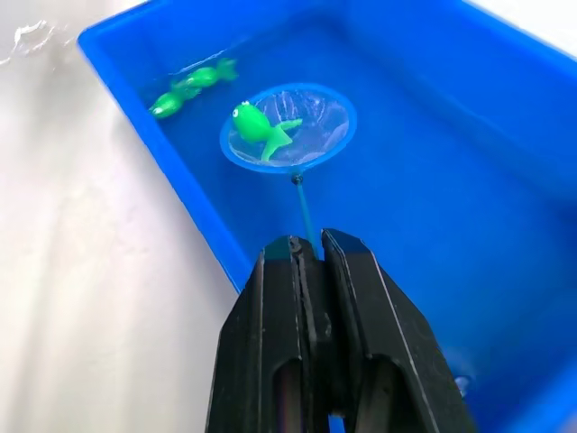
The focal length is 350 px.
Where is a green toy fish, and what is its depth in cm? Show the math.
Location: (251, 122)
Edge pixels: (234, 124), (290, 142)
Span in the image = √((290 - 234)² + (142 - 124)²) = 59 px
True span ≈ 3.3 cm
Depth = focal length · true span / span in the image = 350 · 3.3 / 59 = 19.6 cm
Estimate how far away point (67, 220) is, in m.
0.23
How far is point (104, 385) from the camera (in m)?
0.18
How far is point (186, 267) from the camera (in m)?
0.21
